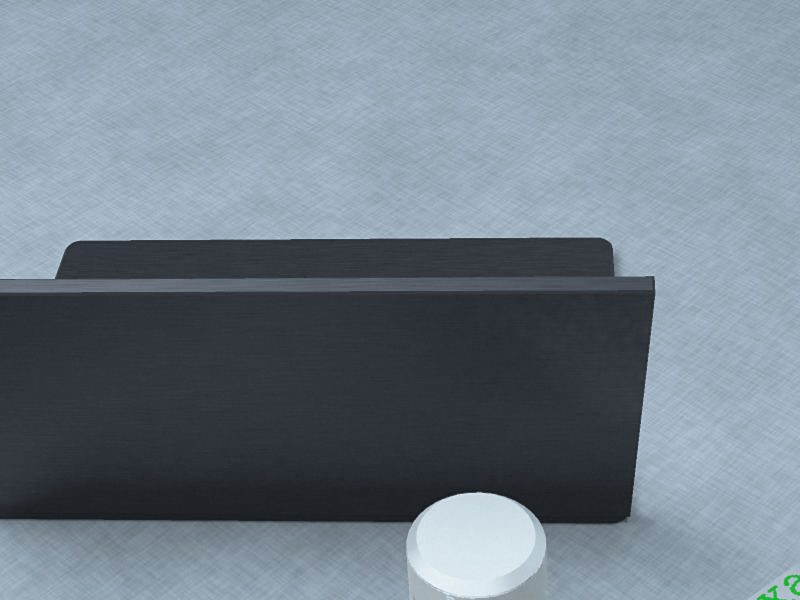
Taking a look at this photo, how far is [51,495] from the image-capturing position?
805mm

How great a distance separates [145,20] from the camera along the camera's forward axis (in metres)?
1.225

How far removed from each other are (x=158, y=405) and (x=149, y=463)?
0.191 feet

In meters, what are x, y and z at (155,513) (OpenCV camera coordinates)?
(-0.121, 0.106, 0.819)

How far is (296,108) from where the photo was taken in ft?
3.671

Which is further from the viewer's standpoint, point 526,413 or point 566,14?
point 566,14

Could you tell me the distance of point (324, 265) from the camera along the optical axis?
0.961 metres

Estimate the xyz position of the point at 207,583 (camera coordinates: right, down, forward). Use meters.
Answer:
(-0.092, 0.136, 0.791)

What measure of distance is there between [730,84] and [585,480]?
0.436 meters

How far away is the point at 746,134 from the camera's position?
1066 mm

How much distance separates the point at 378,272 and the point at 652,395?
0.178 m

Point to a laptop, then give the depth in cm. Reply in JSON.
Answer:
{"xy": [322, 379], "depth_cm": 69.8}

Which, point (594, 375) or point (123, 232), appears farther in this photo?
point (123, 232)

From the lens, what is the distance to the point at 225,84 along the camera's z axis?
1.148 meters

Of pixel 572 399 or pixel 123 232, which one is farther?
pixel 123 232

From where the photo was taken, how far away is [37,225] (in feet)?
3.374

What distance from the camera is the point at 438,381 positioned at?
69.5cm

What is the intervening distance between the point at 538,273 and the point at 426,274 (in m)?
0.064
